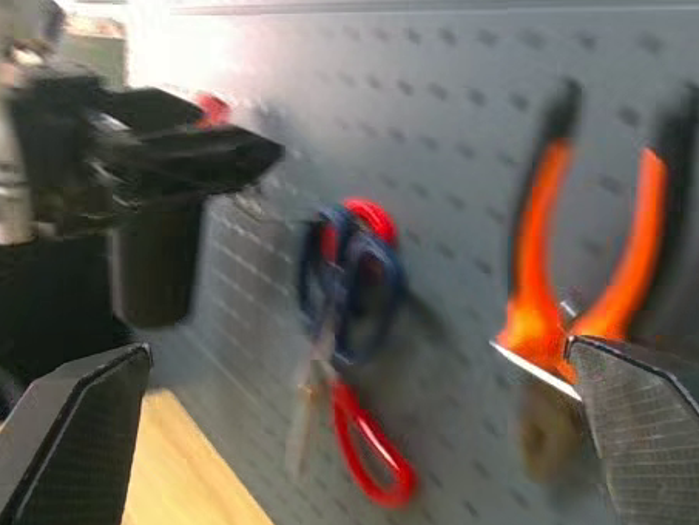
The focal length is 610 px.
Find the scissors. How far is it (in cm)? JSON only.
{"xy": [352, 278], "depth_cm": 33.3}
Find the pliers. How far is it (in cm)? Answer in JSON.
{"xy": [534, 337], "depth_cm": 21.7}
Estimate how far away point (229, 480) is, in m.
0.540
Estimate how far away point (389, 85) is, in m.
0.302
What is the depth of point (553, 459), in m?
0.237
